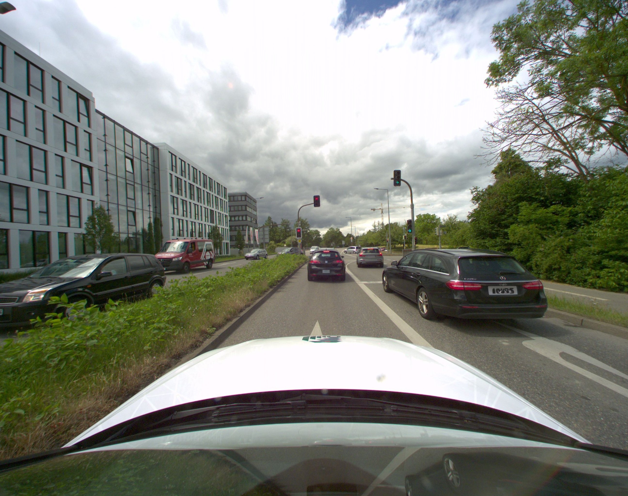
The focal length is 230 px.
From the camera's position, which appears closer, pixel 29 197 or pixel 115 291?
pixel 115 291

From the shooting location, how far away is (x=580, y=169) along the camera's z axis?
11.7 metres

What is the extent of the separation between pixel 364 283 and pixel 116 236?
918 inches

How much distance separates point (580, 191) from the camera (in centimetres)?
1173

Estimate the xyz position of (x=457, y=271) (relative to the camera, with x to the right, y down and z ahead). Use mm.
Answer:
(2447, 436, 4129)

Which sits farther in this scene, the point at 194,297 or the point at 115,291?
the point at 115,291

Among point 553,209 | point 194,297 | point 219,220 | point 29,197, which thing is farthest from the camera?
point 219,220

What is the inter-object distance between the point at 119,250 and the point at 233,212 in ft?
171

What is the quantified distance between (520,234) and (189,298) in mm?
13469

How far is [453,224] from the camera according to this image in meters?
52.7

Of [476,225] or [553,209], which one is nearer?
[553,209]

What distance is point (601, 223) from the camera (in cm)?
862

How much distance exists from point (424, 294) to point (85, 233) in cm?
3182

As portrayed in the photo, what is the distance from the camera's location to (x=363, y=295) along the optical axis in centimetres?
727

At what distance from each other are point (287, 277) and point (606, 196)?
1507 cm

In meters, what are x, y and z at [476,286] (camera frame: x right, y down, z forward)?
(2.58, 0.65, 3.83)

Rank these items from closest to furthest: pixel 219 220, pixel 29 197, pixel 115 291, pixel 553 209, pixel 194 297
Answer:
pixel 194 297 < pixel 115 291 < pixel 553 209 < pixel 29 197 < pixel 219 220

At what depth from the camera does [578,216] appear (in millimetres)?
11510

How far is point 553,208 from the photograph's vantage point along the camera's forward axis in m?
12.3

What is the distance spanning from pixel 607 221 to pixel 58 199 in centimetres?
3694

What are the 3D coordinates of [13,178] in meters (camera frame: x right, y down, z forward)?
(-23.59, -5.23, 18.18)

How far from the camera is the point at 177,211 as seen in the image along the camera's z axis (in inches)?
1555

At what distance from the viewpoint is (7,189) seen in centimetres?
1918
